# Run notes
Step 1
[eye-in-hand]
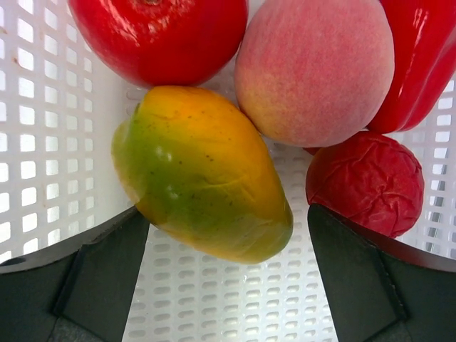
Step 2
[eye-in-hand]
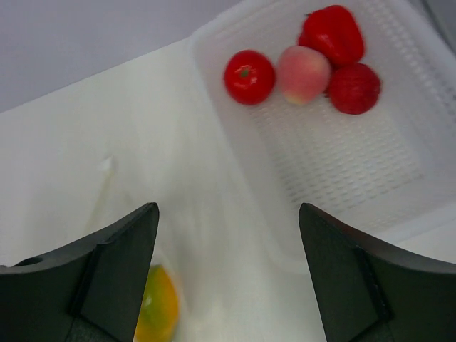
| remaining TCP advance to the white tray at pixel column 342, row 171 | 6.9 inches. |
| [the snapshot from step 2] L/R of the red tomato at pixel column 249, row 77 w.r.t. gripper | Right. |
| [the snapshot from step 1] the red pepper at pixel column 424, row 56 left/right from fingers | Right by 3.9 inches. |
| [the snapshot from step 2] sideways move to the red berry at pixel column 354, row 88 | Right by 6.2 inches. |
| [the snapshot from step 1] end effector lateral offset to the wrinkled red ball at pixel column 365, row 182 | Right by 2.8 inches. |
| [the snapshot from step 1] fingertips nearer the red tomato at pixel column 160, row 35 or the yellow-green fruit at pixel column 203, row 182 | The yellow-green fruit. |
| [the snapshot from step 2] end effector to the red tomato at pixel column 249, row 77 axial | 10.6 inches. |
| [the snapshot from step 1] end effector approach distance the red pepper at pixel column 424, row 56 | 2.1 inches. |
